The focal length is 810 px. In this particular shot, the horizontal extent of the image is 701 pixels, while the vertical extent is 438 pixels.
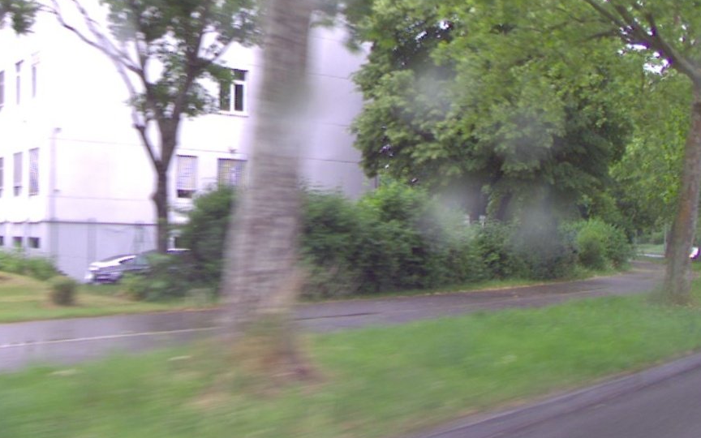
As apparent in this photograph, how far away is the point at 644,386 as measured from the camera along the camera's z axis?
10260 millimetres

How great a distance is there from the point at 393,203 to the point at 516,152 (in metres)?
9.63

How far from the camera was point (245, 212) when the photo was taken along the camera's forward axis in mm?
7894

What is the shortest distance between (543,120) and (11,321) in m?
23.6

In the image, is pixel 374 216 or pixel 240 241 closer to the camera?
pixel 240 241

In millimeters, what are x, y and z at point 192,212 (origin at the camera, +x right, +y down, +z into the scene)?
(-3364, -149, 17173)

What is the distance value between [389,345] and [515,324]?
366 cm

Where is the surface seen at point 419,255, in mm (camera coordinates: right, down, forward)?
(1805, 995, 23190)

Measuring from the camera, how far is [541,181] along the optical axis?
32.5 meters

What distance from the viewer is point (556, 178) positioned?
3208 centimetres

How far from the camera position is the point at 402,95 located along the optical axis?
108ft

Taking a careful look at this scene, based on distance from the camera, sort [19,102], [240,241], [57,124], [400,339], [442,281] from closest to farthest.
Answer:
[240,241] → [400,339] → [442,281] → [57,124] → [19,102]

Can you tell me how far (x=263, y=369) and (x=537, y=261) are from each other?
2766cm

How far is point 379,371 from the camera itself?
817 cm

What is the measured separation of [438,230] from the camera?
24.9m

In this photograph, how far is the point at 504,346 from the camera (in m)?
11.2

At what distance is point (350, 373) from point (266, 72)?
2991 millimetres

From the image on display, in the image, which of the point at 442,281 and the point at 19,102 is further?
the point at 19,102

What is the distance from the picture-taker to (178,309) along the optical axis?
49.0 ft

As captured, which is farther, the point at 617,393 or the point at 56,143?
the point at 56,143

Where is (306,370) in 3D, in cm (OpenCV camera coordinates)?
(-43, 143, 797)

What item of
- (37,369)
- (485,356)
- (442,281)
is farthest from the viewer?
(442,281)

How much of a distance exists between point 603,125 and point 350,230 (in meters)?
20.0
